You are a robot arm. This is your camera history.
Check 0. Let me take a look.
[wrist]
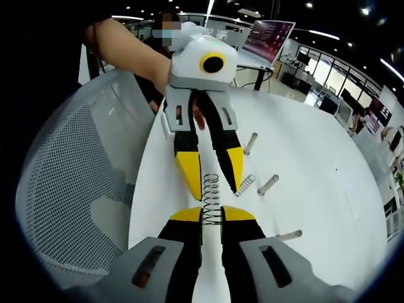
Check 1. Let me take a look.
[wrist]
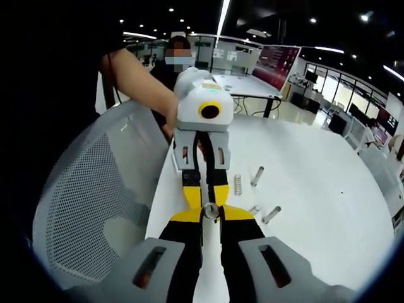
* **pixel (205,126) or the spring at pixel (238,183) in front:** pixel (205,126)
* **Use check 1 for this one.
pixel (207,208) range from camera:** 5in
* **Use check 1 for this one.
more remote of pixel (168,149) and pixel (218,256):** pixel (168,149)
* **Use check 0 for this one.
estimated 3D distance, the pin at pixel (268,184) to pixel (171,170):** 7in
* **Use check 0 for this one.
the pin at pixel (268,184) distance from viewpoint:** 8in
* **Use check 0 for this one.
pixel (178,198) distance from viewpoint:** 8in
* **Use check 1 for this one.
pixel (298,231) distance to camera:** 8in
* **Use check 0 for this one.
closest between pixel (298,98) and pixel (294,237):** pixel (294,237)
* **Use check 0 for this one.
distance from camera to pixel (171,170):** 9in
